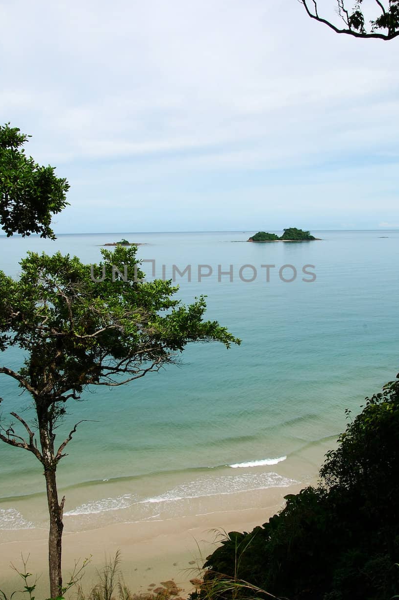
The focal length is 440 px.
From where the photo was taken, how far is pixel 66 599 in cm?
907

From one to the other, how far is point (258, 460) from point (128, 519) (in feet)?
16.7

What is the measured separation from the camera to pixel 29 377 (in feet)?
29.3

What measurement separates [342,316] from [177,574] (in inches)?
1277

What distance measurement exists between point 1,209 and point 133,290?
3.64 meters

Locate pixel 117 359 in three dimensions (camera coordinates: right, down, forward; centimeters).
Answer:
(-167, 120, 916)

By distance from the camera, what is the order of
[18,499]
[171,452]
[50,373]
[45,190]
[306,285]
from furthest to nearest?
1. [306,285]
2. [171,452]
3. [18,499]
4. [50,373]
5. [45,190]

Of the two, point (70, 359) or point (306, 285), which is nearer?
point (70, 359)

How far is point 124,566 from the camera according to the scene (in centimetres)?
1035

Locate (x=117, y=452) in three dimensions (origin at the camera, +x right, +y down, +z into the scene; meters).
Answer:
(-3.01, 5.60, 16.76)

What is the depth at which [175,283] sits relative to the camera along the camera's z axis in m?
50.7

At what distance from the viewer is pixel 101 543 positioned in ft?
37.4

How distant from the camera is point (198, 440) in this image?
57.5 ft

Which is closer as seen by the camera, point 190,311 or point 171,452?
point 190,311

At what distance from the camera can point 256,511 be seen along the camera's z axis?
12.4m

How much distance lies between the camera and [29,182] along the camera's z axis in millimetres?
5928

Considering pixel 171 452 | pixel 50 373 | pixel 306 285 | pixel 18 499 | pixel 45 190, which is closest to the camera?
pixel 45 190

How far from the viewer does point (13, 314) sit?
7712mm

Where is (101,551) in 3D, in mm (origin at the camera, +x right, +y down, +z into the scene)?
(-2368, 6035, 11098)

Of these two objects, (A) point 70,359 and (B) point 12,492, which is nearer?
(A) point 70,359

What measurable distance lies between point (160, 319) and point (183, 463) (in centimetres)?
852

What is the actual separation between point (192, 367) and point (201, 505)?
14.0 meters

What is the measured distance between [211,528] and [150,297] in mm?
7019
